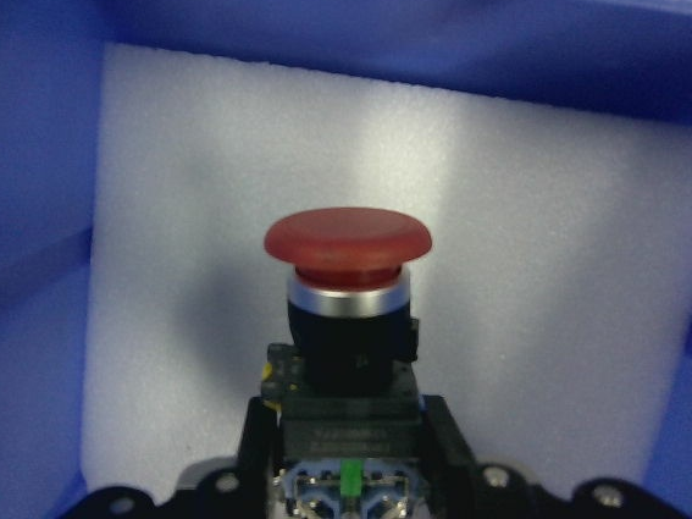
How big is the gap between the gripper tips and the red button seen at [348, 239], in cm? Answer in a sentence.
The gap between the jaw tips and the red button seen at [348, 239] is about 6.3 cm.
